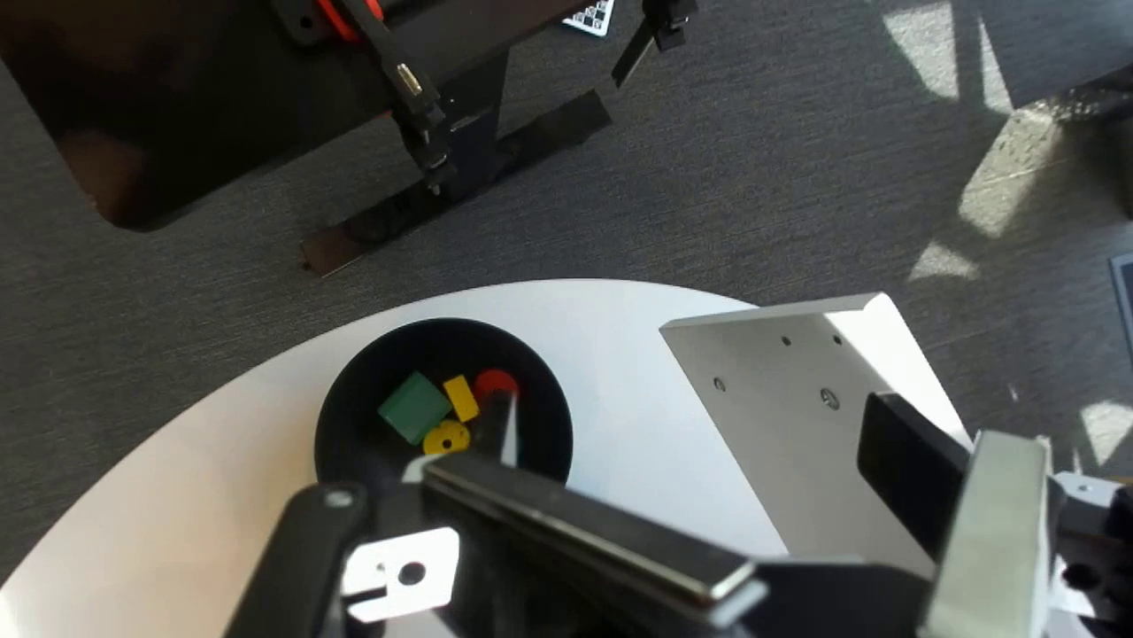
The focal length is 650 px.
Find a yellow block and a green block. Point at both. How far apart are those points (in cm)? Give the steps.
Yellow block: at (458, 391), depth ≈ 46.6 cm
Green block: at (414, 408), depth ≈ 46.0 cm
Offset in the image plane ≈ 3.2 cm
Depth offset = 46.6 - 46.0 = 0.6 cm
Total distance = sqrt(offset in the image plane^2 + depth offset^2) = sqrt(3.2^2 + 0.6^2) = 3.3 cm
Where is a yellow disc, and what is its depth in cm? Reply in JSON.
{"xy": [450, 432], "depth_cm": 48.0}
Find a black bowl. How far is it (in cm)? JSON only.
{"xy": [446, 348], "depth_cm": 46.1}
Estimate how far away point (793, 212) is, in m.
1.301
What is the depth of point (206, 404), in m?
0.468
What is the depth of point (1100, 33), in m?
1.420
